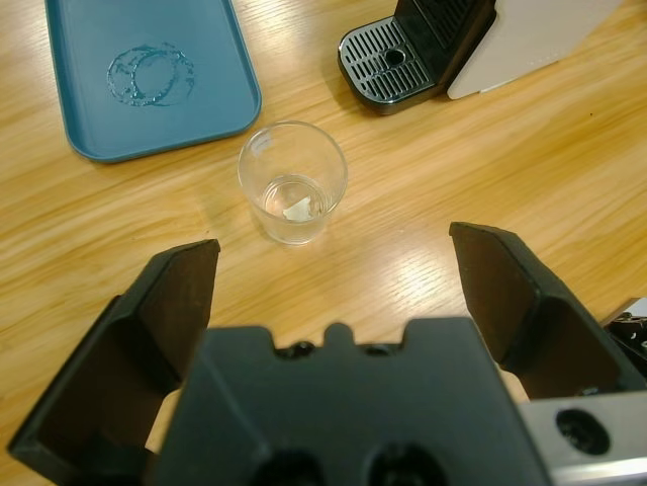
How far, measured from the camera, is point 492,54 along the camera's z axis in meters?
0.259

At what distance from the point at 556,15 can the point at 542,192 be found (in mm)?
155

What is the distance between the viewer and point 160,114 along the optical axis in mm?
273

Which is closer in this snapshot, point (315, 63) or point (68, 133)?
point (68, 133)

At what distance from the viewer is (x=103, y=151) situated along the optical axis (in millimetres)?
262

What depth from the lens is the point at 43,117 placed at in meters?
0.261

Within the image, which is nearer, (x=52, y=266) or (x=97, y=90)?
(x=52, y=266)

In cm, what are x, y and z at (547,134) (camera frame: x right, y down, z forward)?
(23.8, -14.0, 32.6)

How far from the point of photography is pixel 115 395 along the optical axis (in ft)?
0.224

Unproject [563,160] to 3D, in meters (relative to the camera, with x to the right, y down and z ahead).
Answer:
(0.254, -0.111, 0.324)

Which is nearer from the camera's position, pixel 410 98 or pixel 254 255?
pixel 254 255

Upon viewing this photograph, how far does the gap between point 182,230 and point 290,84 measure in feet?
0.577

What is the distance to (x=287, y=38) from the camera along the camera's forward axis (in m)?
0.303

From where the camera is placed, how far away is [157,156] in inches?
10.56

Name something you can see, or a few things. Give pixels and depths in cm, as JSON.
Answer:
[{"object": "counter", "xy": [566, 171], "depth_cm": 32.2}]

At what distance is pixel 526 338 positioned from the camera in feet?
0.259

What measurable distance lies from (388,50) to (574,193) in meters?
0.246

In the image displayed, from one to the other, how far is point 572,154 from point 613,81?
0.130m
